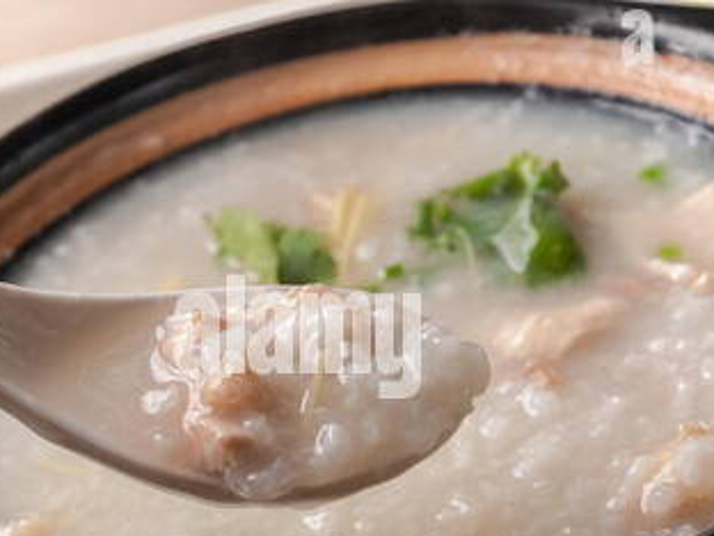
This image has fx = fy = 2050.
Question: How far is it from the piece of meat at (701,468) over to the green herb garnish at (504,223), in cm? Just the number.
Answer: 9.4

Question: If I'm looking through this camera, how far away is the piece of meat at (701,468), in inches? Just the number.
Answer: 14.4

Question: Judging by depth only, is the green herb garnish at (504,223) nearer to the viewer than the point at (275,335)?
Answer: No.

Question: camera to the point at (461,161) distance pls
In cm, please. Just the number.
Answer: 47.2

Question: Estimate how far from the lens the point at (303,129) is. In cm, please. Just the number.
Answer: 49.7

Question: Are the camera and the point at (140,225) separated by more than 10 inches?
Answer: Yes.

